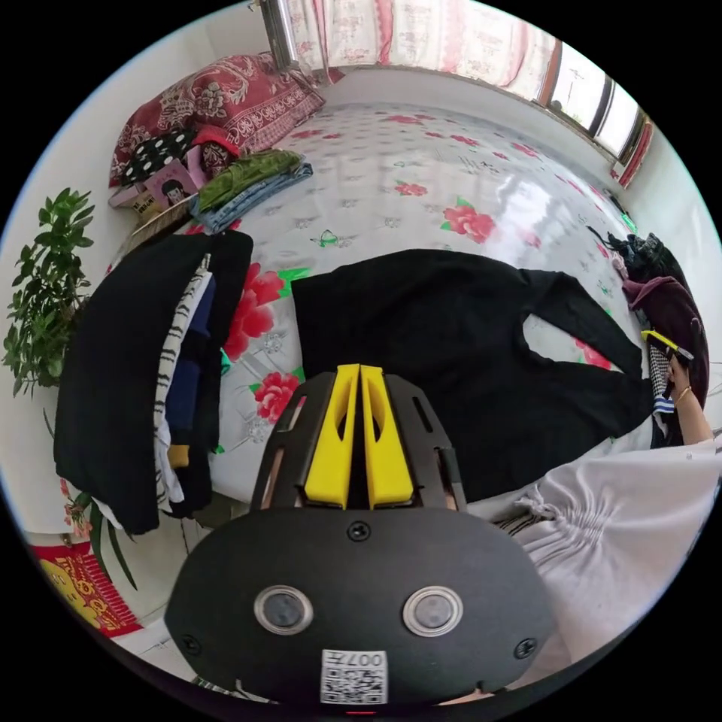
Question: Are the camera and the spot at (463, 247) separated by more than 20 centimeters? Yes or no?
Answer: yes

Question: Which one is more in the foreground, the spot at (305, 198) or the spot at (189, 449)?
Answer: the spot at (189, 449)

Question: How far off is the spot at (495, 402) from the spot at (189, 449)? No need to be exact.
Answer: 38 centimeters

